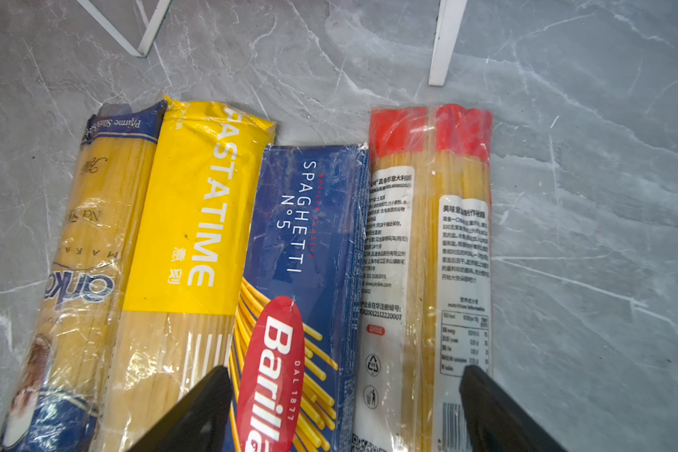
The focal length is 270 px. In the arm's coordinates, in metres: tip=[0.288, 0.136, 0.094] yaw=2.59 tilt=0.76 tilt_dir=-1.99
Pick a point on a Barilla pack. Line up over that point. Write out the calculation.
Barilla pack: pixel (304, 244)
Spot straight below the gripper: (358, 354)
Offset right in the picture ~ -0.030 m
Offset up in the picture ~ 0.057 m
Picture right, in the arm's axes = (cos(yaw), sin(yaw)) = (cos(2.59), sin(2.59)) = (-0.852, 0.524)
Picture up, in the arm's axes = (-sin(yaw), cos(yaw)) = (-0.524, -0.852)
Move = offset right * picture right + offset up * picture up = -0.030 * (-0.852, 0.524) + 0.057 * (-0.524, -0.852) = (-0.004, -0.064) m
Goal = tip + move = (0.288, 0.136) + (-0.004, -0.064) = (0.284, 0.072) m
Distance to move = sqrt((-0.004)**2 + (-0.064)**2) = 0.064 m
Already lined up (within 0.02 m)? 0.064 >= 0.02, so no
